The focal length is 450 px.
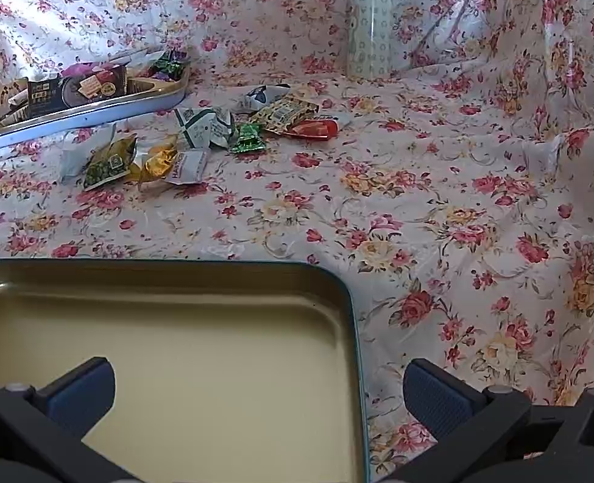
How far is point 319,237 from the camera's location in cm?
32.8

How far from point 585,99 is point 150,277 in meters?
0.37

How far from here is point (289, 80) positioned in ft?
1.98

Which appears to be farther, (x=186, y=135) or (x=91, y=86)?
(x=91, y=86)

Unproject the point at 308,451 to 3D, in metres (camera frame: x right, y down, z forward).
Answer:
(0.007, 0.110, 0.221)

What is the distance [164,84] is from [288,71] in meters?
0.21

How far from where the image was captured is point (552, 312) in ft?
0.97

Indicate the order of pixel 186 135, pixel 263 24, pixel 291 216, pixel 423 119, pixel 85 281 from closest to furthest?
pixel 85 281
pixel 291 216
pixel 186 135
pixel 423 119
pixel 263 24

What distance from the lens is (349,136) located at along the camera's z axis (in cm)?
45.9

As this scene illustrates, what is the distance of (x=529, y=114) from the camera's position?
40.3 centimetres

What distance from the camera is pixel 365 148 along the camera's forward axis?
43.1 cm

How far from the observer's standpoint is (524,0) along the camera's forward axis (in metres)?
0.40

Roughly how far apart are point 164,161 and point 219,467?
0.27 m

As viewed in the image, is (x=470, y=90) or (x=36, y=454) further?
(x=470, y=90)

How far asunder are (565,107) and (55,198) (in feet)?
1.58

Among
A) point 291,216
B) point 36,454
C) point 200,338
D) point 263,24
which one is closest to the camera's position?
point 36,454

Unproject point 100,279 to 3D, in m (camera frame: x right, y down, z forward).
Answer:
(-0.142, 0.027, 0.307)

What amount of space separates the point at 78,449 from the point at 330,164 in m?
0.37

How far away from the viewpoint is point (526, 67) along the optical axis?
1.293 feet

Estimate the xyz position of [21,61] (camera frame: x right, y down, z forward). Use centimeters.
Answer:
(-45.3, -30.4, 61.2)

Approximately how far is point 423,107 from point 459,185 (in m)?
0.18

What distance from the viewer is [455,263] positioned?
0.30m

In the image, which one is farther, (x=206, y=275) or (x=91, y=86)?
(x=91, y=86)
